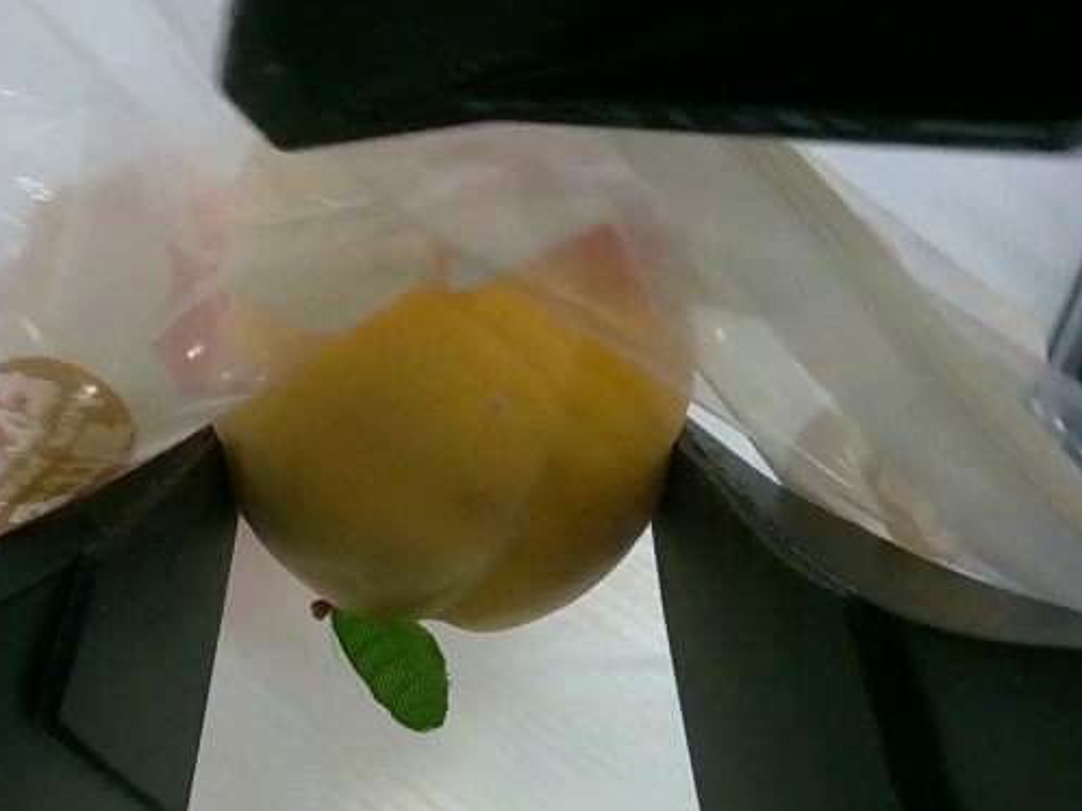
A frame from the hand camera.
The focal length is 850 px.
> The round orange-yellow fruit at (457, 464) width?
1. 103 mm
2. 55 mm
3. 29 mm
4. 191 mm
2. 55 mm
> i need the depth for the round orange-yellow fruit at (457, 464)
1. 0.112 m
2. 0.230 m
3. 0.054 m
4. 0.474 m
1. 0.112 m
